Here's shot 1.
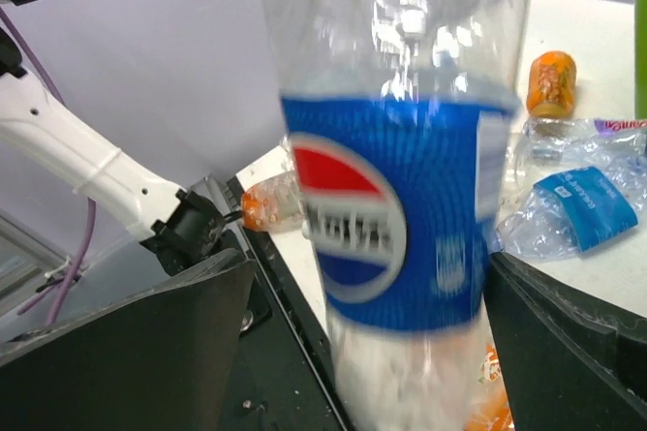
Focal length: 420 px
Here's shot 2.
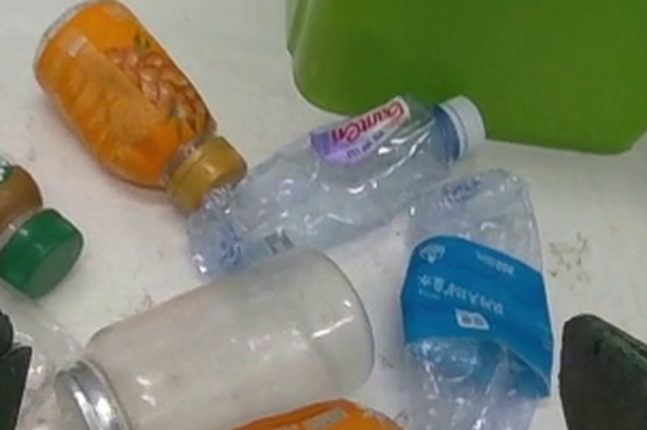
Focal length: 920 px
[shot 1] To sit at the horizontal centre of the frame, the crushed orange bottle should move left.
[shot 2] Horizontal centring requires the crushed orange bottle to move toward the right.
